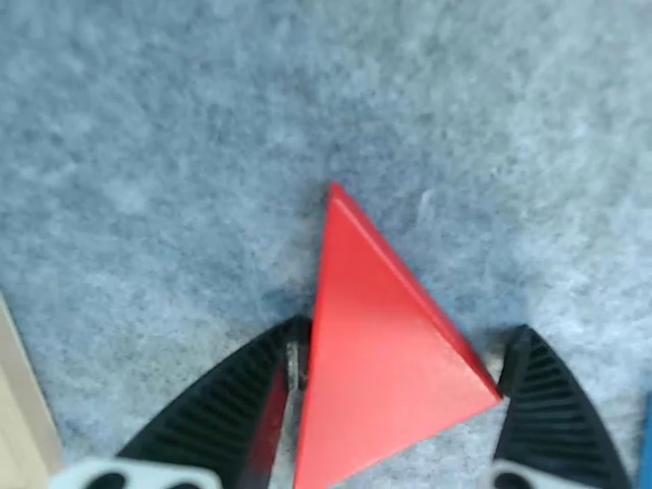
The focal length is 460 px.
Prompt: Point (637, 203) to point (560, 435), how far? (in centimeters) Round it.
Response: 5

Prompt: What's the distance to point (493, 47) from the camera position? (in centimeters) Round it.
Response: 9

Prompt: Who's closer to the camera, point (285, 208) or point (560, 435)?
Response: point (560, 435)

Prompt: Based on this photo, what's the distance between point (89, 72) and point (591, 108)? (in centimeters) Round it.
Response: 10

Prompt: How far back from the lens is point (108, 164)? (in centimeters) Round it.
Response: 10

Prompt: the depth at point (591, 108)? (in centimeters) Round it.
Response: 9

Prompt: How far off is point (285, 208) from point (108, 164)? (in centimeters) Round it.
Response: 4

